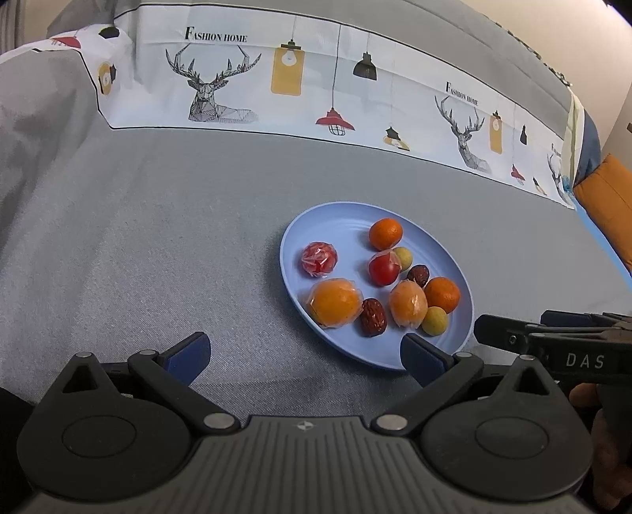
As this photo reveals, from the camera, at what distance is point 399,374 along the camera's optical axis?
0.224 meters

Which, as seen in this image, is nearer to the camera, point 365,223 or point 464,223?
point 365,223

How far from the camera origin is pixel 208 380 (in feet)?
0.612

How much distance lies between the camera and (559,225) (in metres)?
0.614

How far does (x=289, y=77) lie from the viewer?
0.505 meters

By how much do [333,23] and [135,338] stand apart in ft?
2.184

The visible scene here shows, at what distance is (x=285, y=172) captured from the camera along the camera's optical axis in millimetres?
394

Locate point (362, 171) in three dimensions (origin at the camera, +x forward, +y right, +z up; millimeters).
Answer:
(449, 86, 148)

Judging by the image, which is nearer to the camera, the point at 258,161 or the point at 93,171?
the point at 93,171

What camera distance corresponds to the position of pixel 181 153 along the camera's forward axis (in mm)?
368

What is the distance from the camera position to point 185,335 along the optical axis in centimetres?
20.4

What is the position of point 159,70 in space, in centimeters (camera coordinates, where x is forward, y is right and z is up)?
(43.1, -29.4, 38.2)

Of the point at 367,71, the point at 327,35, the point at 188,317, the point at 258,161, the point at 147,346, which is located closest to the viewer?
the point at 147,346

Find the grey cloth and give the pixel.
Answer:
(157, 256)

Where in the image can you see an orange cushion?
(608, 197)

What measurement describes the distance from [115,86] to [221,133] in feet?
0.794

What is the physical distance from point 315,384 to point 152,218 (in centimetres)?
22.7

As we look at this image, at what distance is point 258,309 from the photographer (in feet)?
0.779

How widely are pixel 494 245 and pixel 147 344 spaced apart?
1.605 feet

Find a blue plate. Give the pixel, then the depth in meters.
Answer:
[347, 339], 0.233 meters
